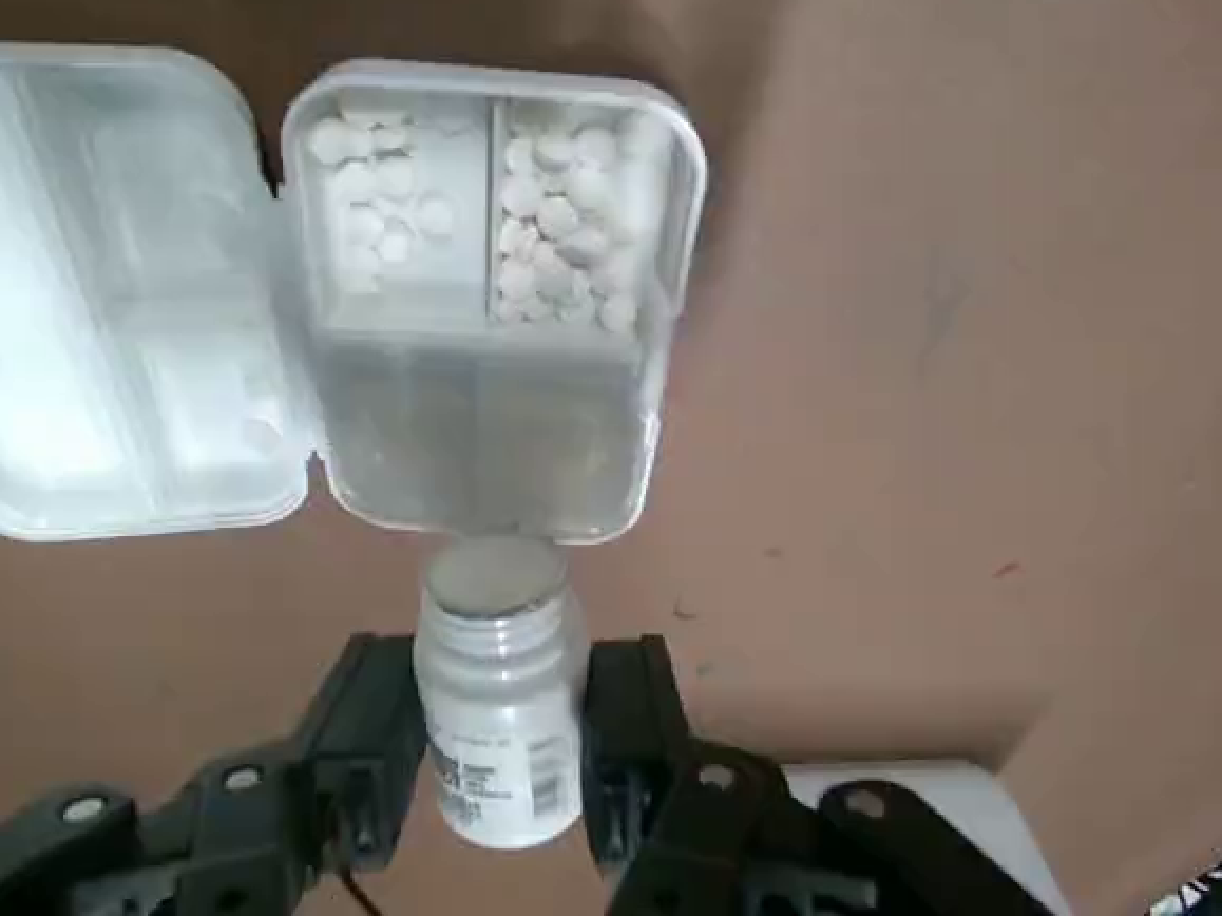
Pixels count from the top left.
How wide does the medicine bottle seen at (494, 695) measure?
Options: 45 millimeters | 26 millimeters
26 millimeters

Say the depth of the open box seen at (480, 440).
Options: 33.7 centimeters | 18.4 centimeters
18.4 centimeters

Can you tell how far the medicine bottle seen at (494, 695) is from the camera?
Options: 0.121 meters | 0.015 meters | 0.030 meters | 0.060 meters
0.121 meters

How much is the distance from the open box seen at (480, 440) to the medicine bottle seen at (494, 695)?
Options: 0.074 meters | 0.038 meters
0.074 meters

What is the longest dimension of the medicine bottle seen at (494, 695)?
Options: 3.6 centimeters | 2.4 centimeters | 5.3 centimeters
5.3 centimeters

